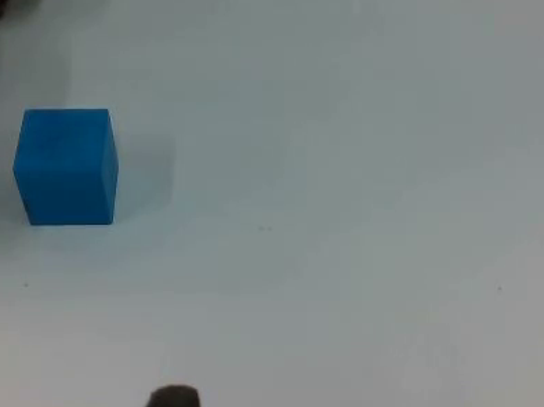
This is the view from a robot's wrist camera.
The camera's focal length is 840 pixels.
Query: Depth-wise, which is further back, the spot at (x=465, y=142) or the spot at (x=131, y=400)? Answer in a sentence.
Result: I'd go with the spot at (x=465, y=142).
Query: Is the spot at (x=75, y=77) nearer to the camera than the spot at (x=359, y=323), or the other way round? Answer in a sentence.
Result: The spot at (x=359, y=323) is closer.
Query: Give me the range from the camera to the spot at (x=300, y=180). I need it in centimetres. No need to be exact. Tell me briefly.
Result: 52 cm, roughly.
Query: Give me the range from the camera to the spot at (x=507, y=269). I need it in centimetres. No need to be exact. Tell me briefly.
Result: About 48 cm.
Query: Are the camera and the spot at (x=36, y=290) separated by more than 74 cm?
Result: No.
